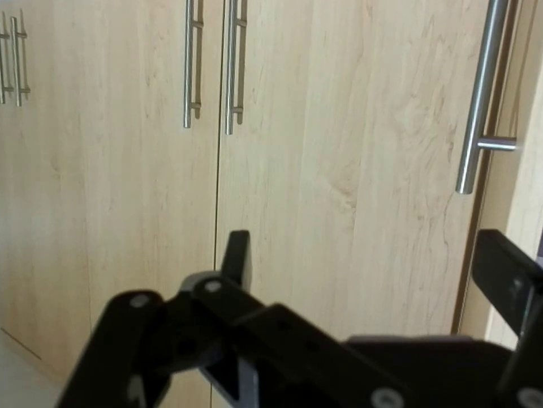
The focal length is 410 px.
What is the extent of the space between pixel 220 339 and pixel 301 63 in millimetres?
514

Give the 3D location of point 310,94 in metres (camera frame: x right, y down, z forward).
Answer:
(0.054, -0.151, 0.569)

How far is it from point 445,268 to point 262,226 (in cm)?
28.1

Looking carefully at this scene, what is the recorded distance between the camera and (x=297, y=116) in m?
0.587

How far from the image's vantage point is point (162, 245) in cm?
80.8

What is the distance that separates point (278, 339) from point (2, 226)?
1375 mm

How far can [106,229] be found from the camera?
0.914 meters

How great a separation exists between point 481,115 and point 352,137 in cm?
15.6

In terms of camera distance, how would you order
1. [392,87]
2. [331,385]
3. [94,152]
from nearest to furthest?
[331,385]
[392,87]
[94,152]

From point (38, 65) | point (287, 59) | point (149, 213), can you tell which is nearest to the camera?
point (287, 59)

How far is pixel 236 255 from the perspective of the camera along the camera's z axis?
0.134m

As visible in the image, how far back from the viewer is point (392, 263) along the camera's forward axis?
535mm

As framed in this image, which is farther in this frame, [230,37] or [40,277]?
[40,277]

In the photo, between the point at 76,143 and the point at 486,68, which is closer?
the point at 486,68

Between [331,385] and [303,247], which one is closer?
[331,385]

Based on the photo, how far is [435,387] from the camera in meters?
0.081

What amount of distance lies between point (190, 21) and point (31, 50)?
539mm

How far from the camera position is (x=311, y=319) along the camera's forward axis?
62.7 centimetres

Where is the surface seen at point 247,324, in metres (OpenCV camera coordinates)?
(-0.005, 0.026, 0.092)

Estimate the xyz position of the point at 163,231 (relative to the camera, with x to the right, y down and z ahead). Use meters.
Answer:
(-0.206, 0.053, 0.802)

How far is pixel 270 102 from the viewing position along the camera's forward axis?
0.611m

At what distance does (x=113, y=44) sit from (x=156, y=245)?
1.288 feet

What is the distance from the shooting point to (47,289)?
1.113m
